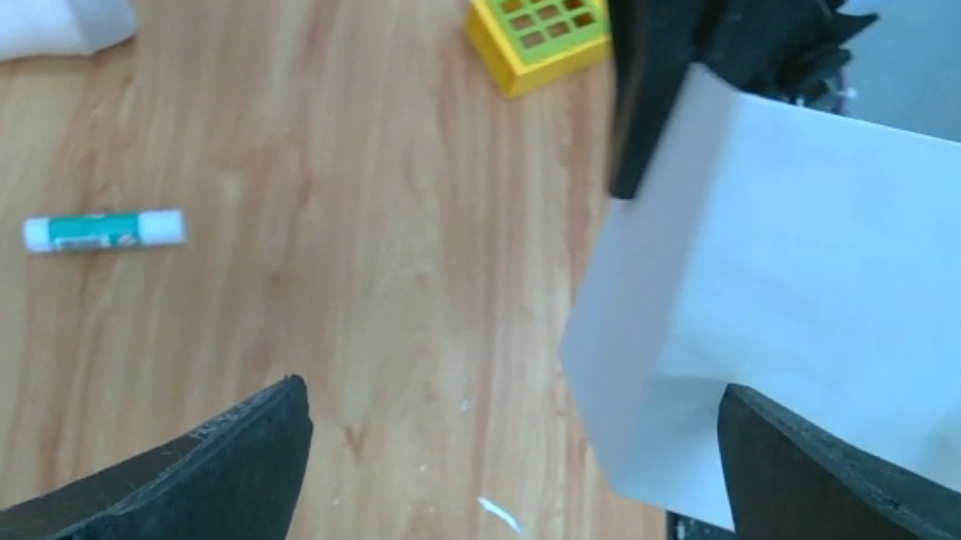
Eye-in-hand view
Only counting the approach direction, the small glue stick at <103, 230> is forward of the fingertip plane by 8.7 inches.
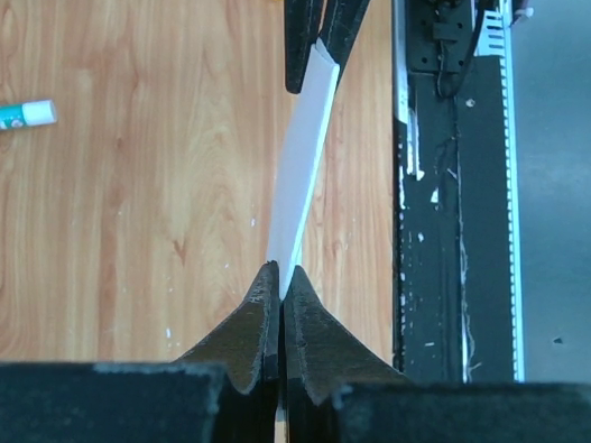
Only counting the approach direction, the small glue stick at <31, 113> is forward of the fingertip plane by 9.7 inches.
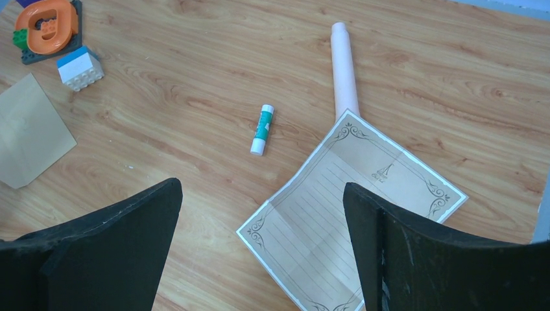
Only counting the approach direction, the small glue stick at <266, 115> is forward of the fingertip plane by 9.9 inches.
